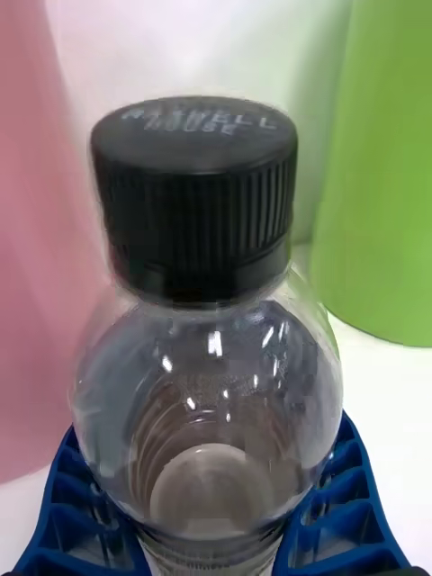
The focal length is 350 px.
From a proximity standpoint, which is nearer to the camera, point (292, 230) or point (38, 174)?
point (38, 174)

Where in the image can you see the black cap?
[193, 181]

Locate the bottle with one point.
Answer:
[212,404]

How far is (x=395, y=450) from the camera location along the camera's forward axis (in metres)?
0.197

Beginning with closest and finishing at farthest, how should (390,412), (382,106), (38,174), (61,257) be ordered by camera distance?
1. (38,174)
2. (61,257)
3. (382,106)
4. (390,412)

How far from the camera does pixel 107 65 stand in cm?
22.5

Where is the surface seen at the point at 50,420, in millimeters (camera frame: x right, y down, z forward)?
(-84, 67, 179)

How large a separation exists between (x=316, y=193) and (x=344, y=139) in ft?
0.353

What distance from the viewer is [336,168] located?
0.233m

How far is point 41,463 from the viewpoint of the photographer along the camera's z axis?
19.0 centimetres

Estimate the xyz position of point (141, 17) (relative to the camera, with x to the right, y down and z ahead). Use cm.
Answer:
(-4.5, -16.6, 21.4)

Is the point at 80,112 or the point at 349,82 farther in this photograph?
the point at 80,112

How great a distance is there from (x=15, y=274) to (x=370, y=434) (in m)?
0.202

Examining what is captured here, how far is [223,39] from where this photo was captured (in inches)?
9.09

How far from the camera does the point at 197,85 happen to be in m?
0.245

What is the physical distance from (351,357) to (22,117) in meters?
0.234

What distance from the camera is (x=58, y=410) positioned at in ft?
0.592

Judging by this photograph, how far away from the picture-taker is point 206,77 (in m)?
0.243

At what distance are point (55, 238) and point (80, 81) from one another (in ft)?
0.464
